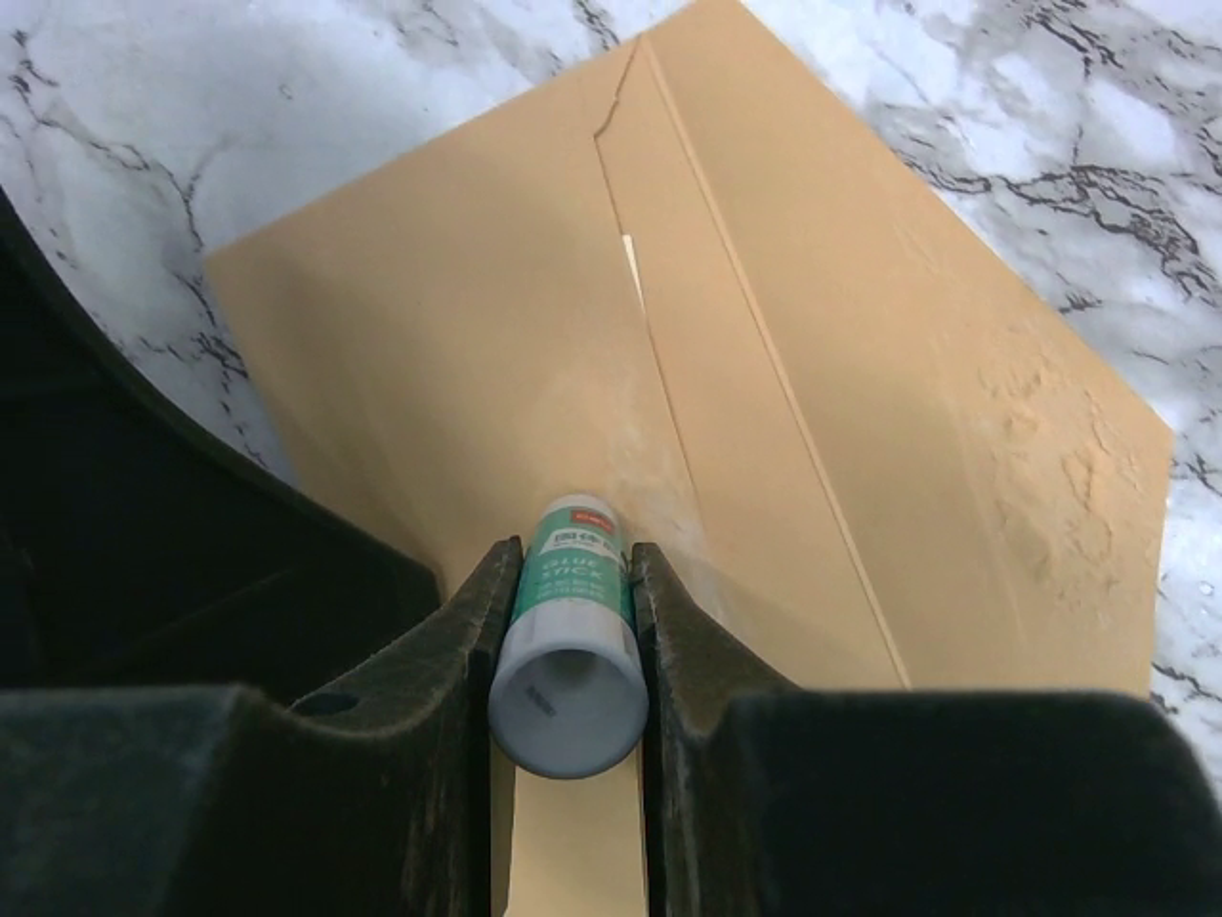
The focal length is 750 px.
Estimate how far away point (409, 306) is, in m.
0.17
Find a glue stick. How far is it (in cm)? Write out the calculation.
Position in the image: (569, 698)
Edges: (506, 637), (634, 637)
Span in the image = 634 - 506 = 128 px
Actual span ≈ 1.6 cm
Depth = focal length × actual span / span in the image = 750 × 1.6 / 128 = 9.4 cm
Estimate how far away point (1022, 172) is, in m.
0.15
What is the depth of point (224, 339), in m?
0.17
